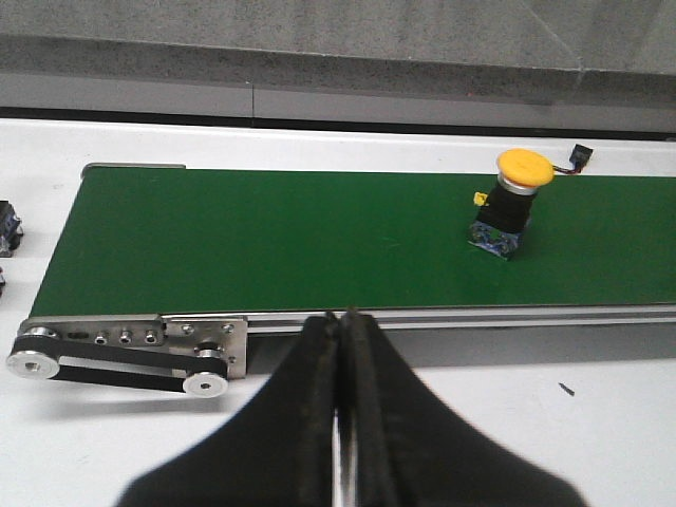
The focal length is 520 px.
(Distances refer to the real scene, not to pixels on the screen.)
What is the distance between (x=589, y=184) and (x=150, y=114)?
465 mm

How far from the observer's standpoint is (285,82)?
22.38 inches

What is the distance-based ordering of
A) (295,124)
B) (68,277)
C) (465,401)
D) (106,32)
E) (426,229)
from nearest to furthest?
(68,277) < (465,401) < (426,229) < (106,32) < (295,124)

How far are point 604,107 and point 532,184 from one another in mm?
384

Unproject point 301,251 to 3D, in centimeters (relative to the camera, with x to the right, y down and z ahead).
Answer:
(-2.7, 1.6, 37.2)

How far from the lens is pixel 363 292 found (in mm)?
350

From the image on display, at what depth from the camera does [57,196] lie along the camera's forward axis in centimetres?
48.6

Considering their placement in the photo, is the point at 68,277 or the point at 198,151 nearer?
the point at 68,277

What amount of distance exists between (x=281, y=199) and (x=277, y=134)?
0.690 ft

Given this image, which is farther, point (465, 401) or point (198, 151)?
point (198, 151)

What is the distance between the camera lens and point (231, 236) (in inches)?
14.80

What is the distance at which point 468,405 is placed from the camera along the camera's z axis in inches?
14.77

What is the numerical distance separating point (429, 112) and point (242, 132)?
0.225m

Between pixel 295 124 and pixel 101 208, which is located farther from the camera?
pixel 295 124

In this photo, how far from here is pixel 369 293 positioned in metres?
0.350

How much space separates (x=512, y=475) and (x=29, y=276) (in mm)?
446

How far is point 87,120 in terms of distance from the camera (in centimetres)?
59.2

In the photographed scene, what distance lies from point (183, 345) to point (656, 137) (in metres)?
0.665

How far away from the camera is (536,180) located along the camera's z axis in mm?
346

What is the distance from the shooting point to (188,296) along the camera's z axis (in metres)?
0.332

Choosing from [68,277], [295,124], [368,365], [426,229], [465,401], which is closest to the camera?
[368,365]

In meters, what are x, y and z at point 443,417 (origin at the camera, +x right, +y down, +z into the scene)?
(0.015, 0.027, 0.075)

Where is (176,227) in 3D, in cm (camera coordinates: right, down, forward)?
(-11.7, -0.2, 37.6)
